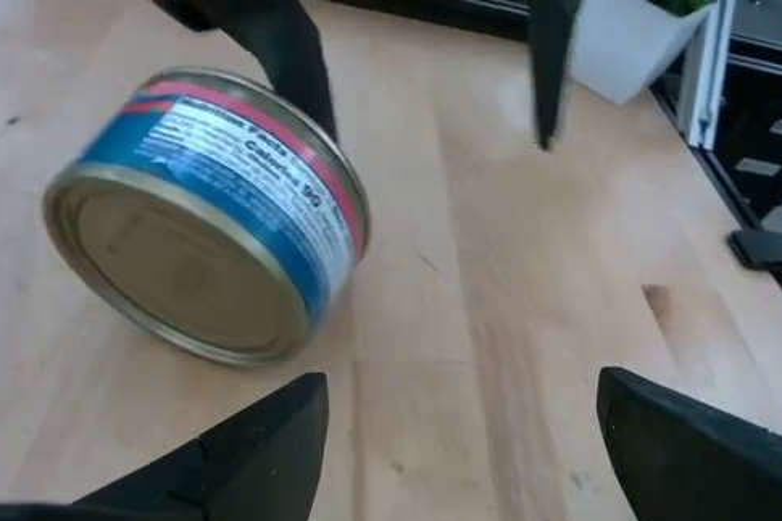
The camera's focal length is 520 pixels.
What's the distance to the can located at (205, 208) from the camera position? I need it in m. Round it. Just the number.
0.12
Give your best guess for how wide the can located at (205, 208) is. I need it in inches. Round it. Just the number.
3
